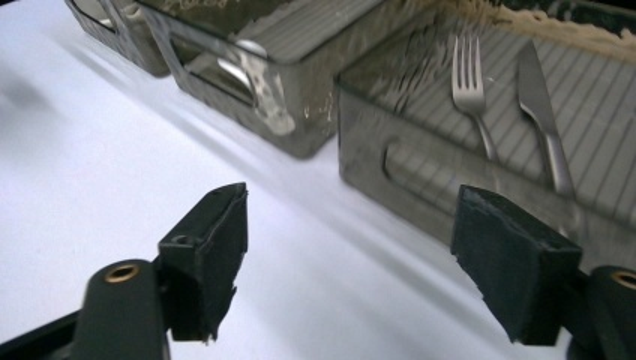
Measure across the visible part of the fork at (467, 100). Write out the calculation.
Actual span ≈ 2.2 cm
Endpoints: (455, 103), (485, 97)
Apparent span = √((485 − 455)² + (103 − 97)²) = 31 px
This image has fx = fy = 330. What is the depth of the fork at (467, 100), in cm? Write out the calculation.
Distance = focal length × actual span / apparent span = 330 × 2.2 / 31 = 23.4 cm
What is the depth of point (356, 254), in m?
0.178
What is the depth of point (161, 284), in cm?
6.7
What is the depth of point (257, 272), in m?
0.179
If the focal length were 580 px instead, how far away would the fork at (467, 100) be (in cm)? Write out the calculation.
Distance = focal length × actual span / apparent span = 580 × 2.2 / 31 = 41.2 cm
